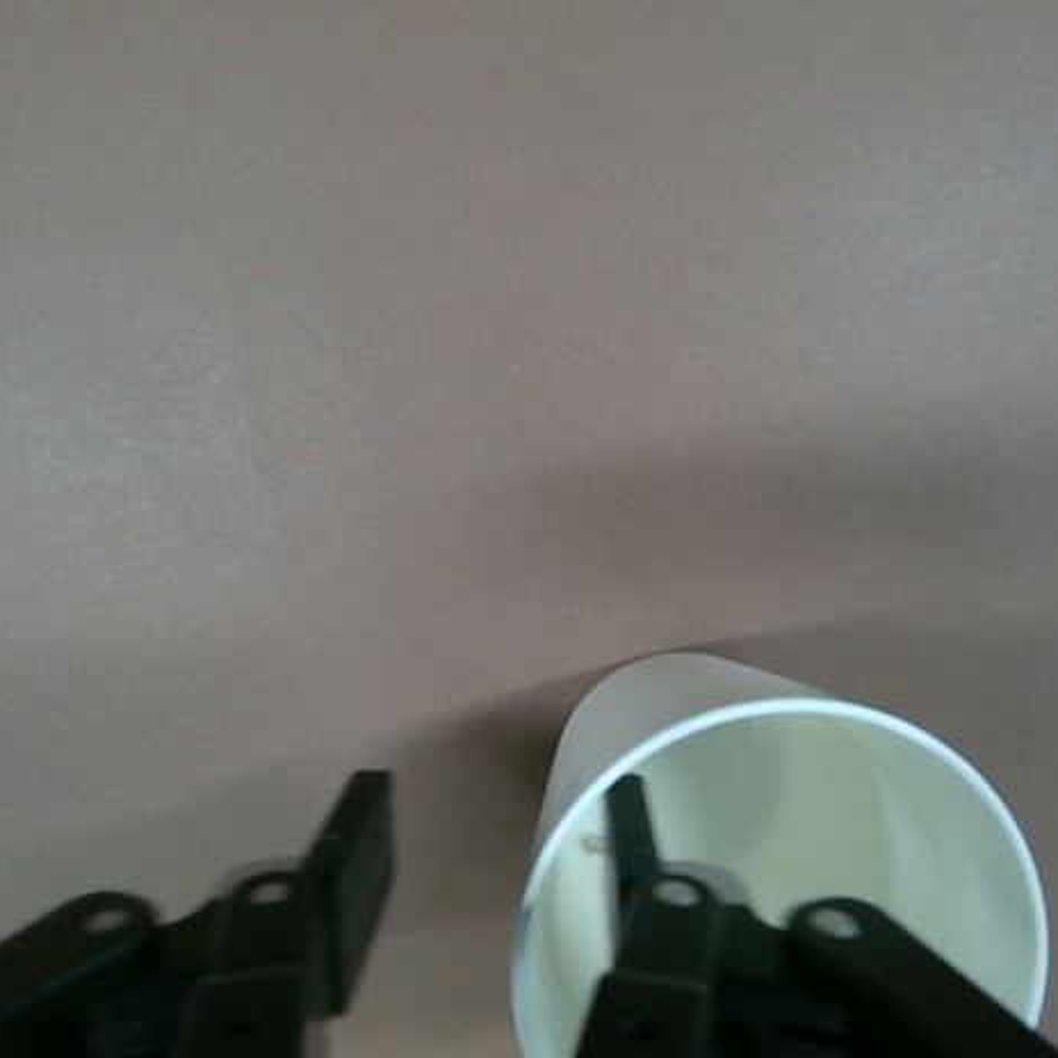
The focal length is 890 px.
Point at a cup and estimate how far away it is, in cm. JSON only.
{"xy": [794, 794], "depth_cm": 19.9}
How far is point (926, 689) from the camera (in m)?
0.21
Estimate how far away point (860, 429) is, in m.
0.20
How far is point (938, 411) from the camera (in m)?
0.20
